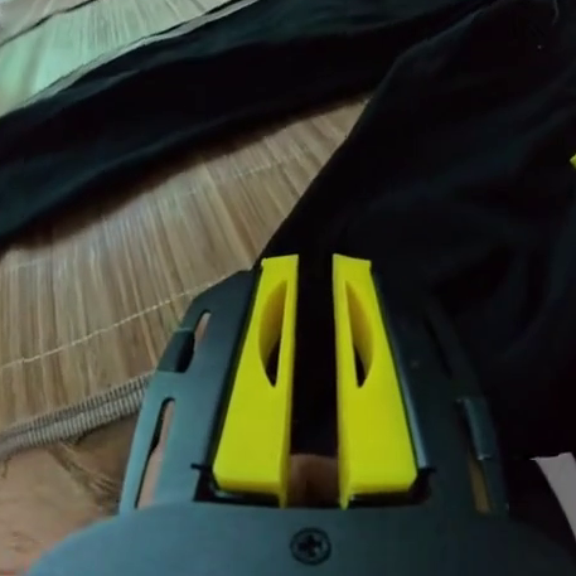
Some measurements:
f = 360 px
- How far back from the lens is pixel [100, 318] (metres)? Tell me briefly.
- Relative to the camera, pixel [100, 318] sits at a depth of 0.173 m.
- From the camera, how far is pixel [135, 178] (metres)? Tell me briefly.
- Pixel [135, 178] has a depth from the camera of 0.216 m.
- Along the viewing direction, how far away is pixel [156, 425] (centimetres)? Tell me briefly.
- In this image, the depth of pixel [156, 425] is roughly 7.3 cm.
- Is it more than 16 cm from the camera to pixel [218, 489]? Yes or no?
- No.
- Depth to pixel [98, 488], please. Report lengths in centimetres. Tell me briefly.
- Looking through the camera, pixel [98, 488] is about 15.1 cm away.
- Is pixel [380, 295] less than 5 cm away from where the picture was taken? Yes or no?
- No.
